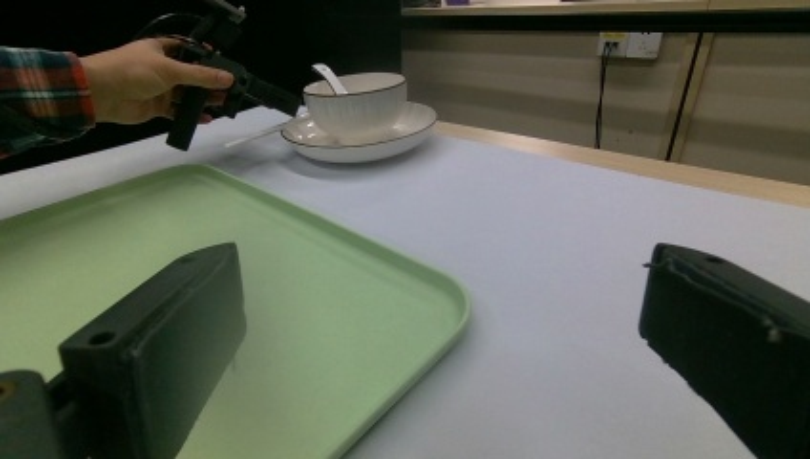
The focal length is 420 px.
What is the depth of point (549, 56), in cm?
146.5
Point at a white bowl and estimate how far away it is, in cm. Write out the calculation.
Pixel: (356, 115)
Edges: (308, 107), (404, 107)
Span in the image = 404 − 308 = 96 px
Actual span ≈ 10.0 cm
Distance from the camera = focal length × actual span / span in the image = 420 × 10.0 / 96 = 43.8 cm
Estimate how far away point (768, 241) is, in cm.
27.7
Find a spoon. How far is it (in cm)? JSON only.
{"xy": [319, 67], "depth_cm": 49.1}
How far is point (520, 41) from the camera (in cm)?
150.8
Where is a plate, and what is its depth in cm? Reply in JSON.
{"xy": [333, 148], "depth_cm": 40.8}
